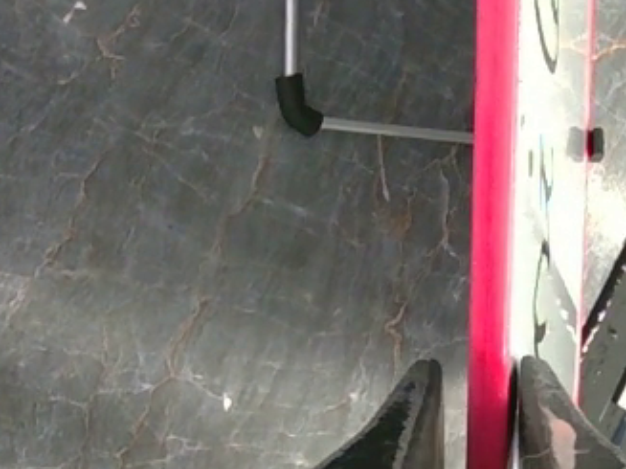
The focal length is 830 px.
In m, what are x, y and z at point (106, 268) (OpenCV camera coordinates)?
(-0.069, 0.013, 0.309)

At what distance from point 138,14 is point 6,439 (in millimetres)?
150

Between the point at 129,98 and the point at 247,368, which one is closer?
the point at 129,98

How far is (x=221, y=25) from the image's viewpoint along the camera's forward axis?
12.75 inches

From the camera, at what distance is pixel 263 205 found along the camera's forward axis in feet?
1.103

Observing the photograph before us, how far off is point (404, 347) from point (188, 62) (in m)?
0.152

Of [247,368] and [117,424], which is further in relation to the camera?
[247,368]

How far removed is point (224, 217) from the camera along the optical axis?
0.329 metres

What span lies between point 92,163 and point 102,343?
6.2 cm

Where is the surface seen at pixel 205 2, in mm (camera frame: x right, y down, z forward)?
(-37, -84, 320)

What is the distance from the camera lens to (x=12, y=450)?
0.975 feet

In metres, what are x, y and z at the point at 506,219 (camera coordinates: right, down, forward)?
(0.028, -0.002, 0.115)

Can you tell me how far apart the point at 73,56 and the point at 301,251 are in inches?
4.28

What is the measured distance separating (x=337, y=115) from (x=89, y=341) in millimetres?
130

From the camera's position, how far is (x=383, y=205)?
364 millimetres

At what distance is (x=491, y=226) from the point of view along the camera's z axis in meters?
0.116

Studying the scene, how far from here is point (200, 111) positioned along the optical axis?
1.056 feet

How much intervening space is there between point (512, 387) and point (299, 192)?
0.226 m

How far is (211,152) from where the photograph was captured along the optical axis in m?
0.325

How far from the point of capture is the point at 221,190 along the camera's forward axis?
0.328 meters
